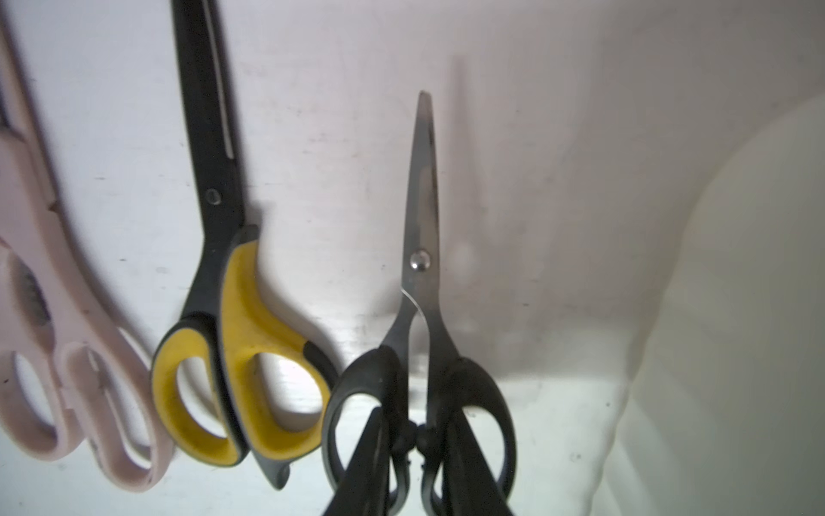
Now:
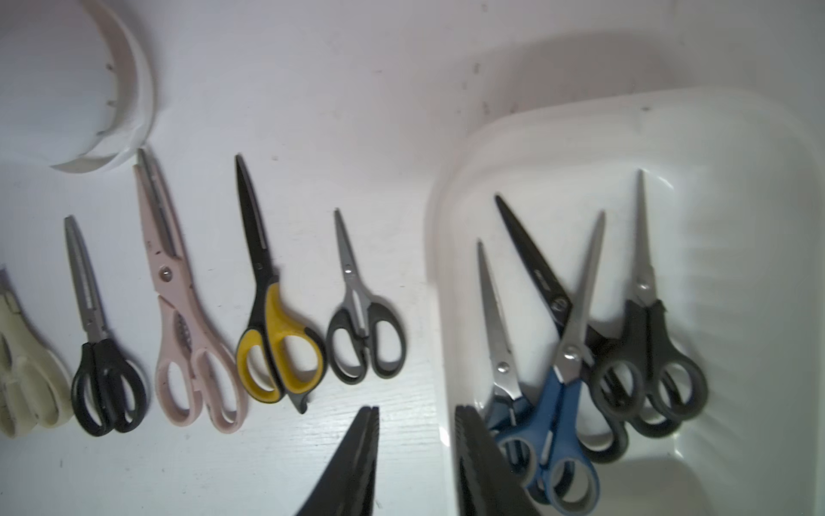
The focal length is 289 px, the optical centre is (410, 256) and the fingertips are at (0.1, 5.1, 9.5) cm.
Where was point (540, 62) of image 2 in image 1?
out of view
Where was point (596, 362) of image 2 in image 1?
out of view
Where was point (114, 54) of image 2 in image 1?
out of view
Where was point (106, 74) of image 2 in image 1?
out of view
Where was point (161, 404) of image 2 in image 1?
[2, 413]
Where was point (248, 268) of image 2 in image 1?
[188, 194]
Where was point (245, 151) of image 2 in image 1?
out of view
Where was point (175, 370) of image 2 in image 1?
[25, 365]
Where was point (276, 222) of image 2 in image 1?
[267, 101]
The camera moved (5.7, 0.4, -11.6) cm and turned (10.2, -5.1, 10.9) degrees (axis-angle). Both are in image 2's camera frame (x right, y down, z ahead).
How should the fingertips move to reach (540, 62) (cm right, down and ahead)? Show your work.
Match in image 1: out of view, so can't triangulate
Estimated depth ≈ 18.0 cm
Right of the camera ≈ 8.1 cm
Down from the camera ≈ -11.3 cm
Offset = (right, down, depth) − fingertips = (8.1, -11.3, 18.0) − (0.1, 5.1, 9.5) = (8.0, -16.4, 8.5) cm
Would the fingertips close on that exact spot? no
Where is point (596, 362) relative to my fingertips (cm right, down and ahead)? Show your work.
Match in image 1: out of view, so can't triangulate
Estimated depth ≈ 17.7 cm
Right of the camera ≈ 11.5 cm
Down from the camera ≈ 6.0 cm
Offset = (right, down, depth) − fingertips = (11.5, 6.0, 17.7) − (0.1, 5.1, 9.5) = (11.4, 0.9, 8.2) cm
Would the fingertips close on that exact spot? no
